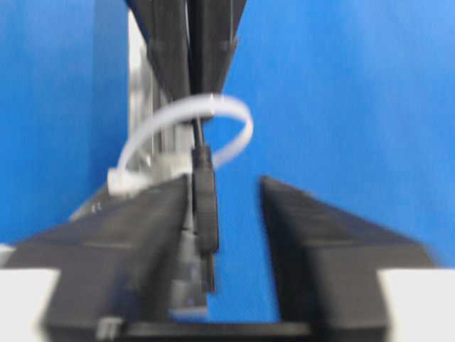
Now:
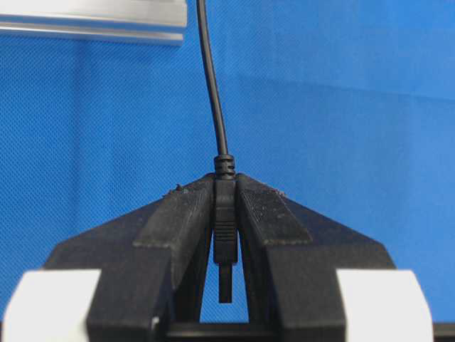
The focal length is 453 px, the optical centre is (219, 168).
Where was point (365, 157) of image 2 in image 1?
out of view
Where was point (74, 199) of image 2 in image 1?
out of view
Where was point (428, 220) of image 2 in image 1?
out of view
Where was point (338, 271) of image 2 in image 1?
on the gripper
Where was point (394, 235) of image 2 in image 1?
out of view
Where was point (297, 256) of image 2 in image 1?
on the gripper
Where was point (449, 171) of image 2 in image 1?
out of view
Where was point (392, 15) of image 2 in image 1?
out of view
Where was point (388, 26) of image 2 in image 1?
out of view
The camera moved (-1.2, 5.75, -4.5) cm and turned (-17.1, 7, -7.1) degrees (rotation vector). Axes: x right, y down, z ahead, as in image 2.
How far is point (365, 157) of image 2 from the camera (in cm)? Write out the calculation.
Same point in image 1: out of view, so can't triangulate
Depth ~ 25.3 cm
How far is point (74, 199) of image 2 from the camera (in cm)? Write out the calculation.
Same point in image 1: out of view, so can't triangulate
Depth ~ 22.0 cm
